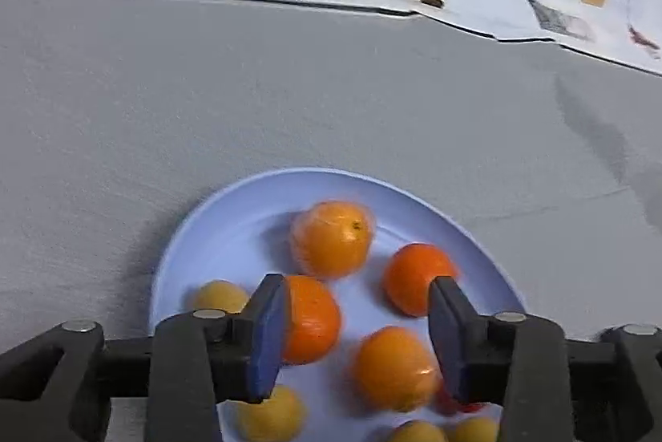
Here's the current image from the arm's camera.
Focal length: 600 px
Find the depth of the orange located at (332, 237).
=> It's about 27.4 cm away.
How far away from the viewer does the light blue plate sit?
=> 27.9 cm or so.
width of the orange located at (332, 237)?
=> Close to 3.9 cm.
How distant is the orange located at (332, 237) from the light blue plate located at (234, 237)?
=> Around 4.8 cm.
